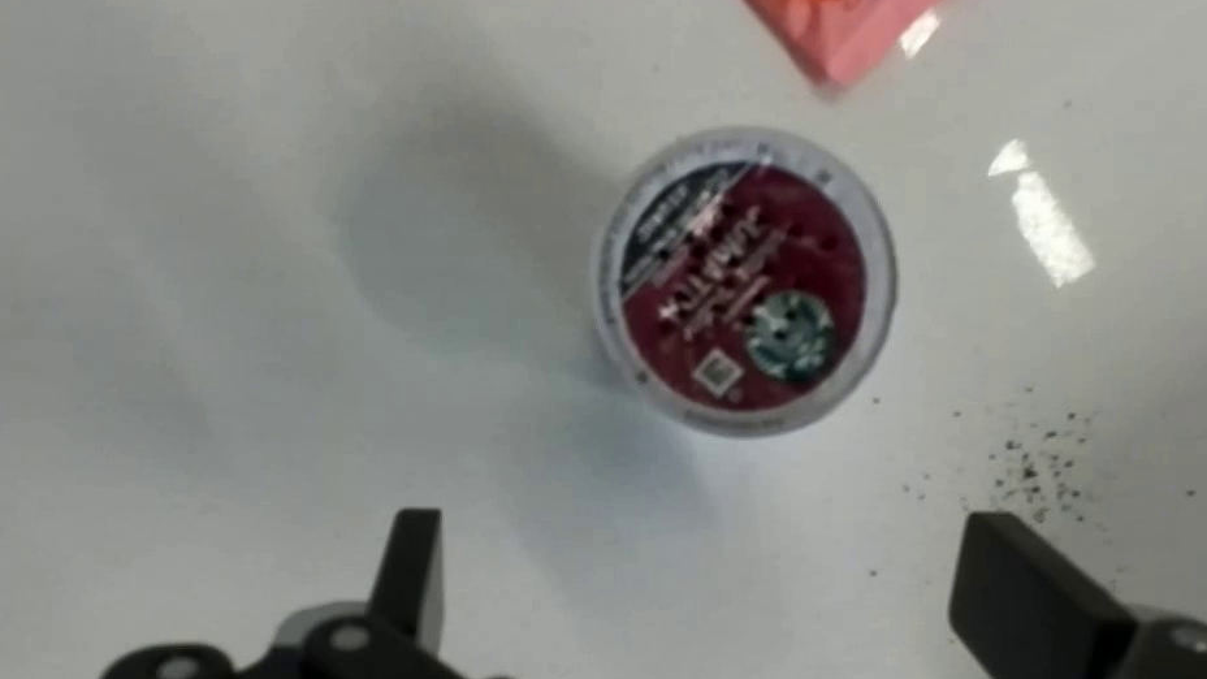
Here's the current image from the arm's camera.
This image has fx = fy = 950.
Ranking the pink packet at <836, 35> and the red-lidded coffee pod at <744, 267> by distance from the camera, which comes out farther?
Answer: The pink packet
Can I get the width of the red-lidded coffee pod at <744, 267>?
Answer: Approx. 4.9 centimeters
